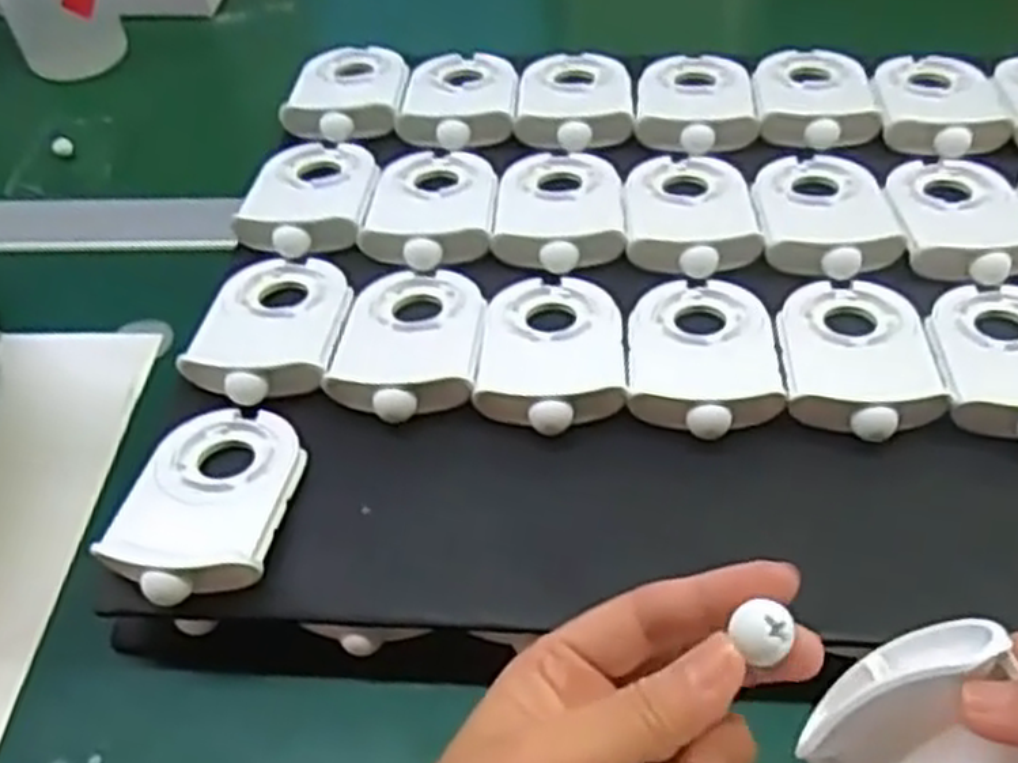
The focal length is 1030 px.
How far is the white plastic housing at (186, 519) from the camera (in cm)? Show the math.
Opposite edges: (273, 412), (148, 602)
Physical size: about 8.2 cm
Size in pixels = sqrt((273 - 148)^2 + (602 - 412)^2) = 227 px
Distance from the camera = focal length * physical size / size in pixels = 1030 * 8.2 / 227 = 37.2 cm
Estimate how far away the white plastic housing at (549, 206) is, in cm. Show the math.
Opposite edges: (494, 215), (624, 215)
Physical size: about 5.9 cm
Size in pixels = 624 - 494 = 130 px
Distance from the camera = focal length * physical size / size in pixels = 1030 * 5.9 / 130 = 46.7 cm
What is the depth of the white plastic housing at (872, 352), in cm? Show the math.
Opposite edges: (782, 363), (936, 364)
Physical size: about 6.0 cm
Size in pixels = sqrt((936 - 782)^2 + (364 - 363)^2) = 154 px
Distance from the camera = focal length * physical size / size in pixels = 1030 * 6.0 / 154 = 40.1 cm
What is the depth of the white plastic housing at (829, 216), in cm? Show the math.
Opposite edges: (758, 222), (898, 223)
Physical size: about 6.2 cm
Size in pixels = sqrt((898 - 758)^2 + (223 - 222)^2) = 140 px
Distance from the camera = focal length * physical size / size in pixels = 1030 * 6.2 / 140 = 45.6 cm
